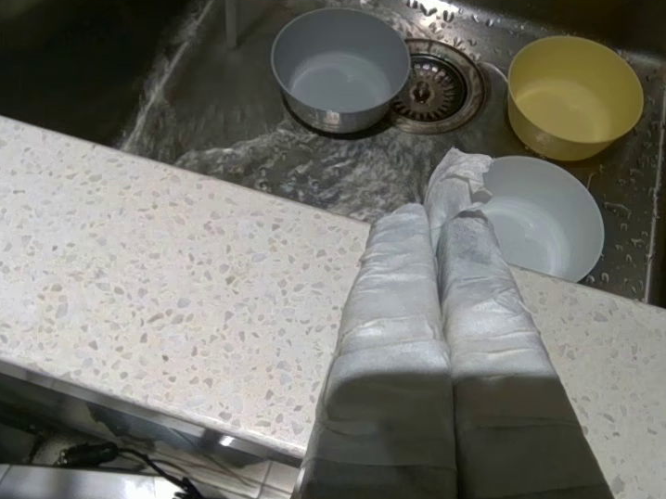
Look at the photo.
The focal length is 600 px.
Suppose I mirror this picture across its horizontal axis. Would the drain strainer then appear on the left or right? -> right
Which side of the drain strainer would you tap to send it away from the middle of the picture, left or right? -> left
